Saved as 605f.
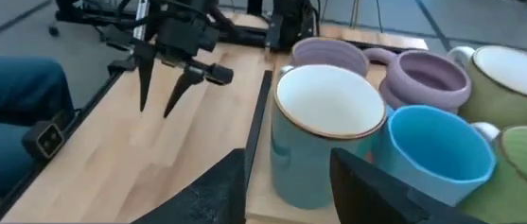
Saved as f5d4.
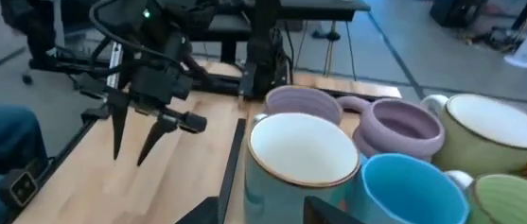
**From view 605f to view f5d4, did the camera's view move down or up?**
Up

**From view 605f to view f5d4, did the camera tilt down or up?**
Up

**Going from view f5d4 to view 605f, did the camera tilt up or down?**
Down

